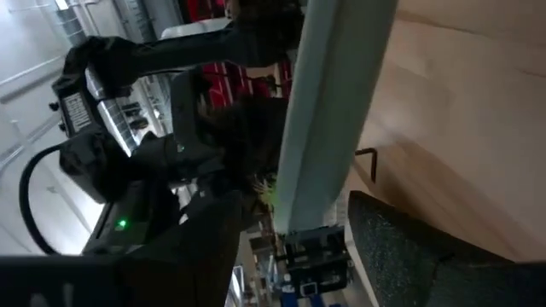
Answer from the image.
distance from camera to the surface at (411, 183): 311 mm
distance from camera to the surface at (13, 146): 2409 mm
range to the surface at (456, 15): 204 mm
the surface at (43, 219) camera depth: 2633 mm
